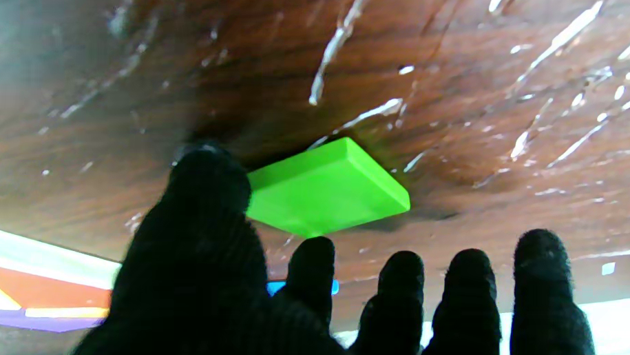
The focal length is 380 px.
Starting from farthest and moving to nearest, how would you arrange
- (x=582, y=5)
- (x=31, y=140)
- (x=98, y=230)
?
(x=98, y=230)
(x=31, y=140)
(x=582, y=5)

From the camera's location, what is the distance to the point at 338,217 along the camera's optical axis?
0.440 feet

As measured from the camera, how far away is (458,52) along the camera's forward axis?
0.082 metres

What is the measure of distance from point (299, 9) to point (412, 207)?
3.62 inches

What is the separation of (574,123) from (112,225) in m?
0.161

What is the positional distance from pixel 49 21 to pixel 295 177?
0.208 feet

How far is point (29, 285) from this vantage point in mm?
183

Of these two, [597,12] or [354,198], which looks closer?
[597,12]

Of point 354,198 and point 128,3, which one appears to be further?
point 354,198

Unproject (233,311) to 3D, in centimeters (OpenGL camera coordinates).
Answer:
(-1.3, -2.2, -6.1)

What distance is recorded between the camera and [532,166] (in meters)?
0.120

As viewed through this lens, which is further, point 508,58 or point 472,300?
point 472,300

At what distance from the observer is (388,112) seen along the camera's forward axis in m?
0.098

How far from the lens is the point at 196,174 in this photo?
0.301 feet

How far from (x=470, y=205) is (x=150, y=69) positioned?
0.388 ft

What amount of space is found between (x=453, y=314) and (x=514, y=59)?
3.21 inches

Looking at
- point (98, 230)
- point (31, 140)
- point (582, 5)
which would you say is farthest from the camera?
point (98, 230)

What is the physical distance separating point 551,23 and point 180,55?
7.8 centimetres

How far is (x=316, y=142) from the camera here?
0.357ft

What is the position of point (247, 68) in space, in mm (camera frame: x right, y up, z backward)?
(-15, 24, -87)

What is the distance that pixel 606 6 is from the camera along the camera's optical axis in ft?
0.235

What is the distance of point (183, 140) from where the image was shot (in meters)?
0.108

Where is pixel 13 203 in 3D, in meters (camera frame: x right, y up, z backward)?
(-0.099, -0.009, -0.134)
